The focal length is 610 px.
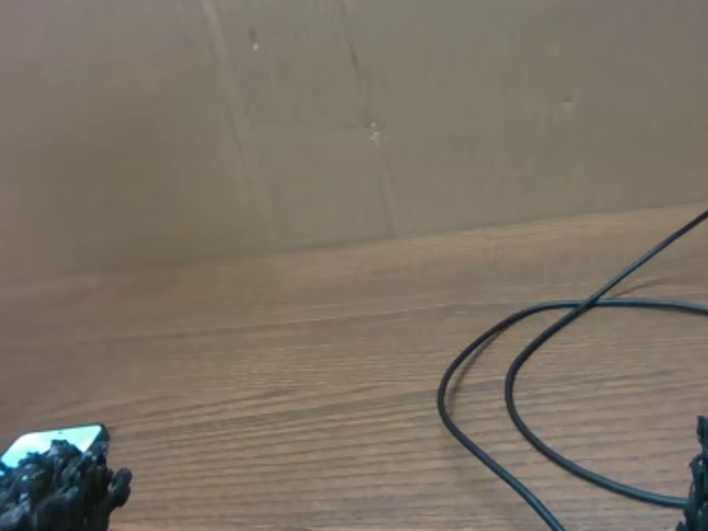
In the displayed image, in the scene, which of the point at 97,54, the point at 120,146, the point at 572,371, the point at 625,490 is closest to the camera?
the point at 625,490

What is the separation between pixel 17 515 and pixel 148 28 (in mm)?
646

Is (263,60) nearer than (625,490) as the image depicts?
No

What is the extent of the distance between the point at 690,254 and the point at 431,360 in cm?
23.7

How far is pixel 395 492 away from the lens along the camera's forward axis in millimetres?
339

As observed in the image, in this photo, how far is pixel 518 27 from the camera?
540 mm

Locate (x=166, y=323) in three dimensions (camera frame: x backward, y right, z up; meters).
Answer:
(-0.607, -0.181, -0.056)

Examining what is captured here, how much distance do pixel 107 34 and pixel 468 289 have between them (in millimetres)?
463

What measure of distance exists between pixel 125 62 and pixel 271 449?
18.30 inches

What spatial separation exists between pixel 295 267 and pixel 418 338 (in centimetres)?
21.8

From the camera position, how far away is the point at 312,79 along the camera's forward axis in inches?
24.15

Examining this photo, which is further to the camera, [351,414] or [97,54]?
[97,54]

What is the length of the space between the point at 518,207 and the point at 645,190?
0.12 metres

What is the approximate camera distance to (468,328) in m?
0.47

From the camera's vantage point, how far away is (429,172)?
2.044ft

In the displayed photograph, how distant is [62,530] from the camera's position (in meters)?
0.09

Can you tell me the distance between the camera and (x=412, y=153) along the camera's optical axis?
24.36 inches

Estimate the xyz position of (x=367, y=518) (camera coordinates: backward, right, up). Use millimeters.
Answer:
(-329, 8, -137)

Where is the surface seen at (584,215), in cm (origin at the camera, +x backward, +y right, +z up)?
(-59.2, 23.2, 5.1)

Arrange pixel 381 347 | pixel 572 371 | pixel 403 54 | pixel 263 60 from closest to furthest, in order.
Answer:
pixel 572 371 → pixel 381 347 → pixel 403 54 → pixel 263 60

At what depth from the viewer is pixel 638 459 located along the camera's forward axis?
313mm

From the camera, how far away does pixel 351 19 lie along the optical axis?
1.893ft

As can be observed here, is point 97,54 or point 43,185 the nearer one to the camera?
point 97,54
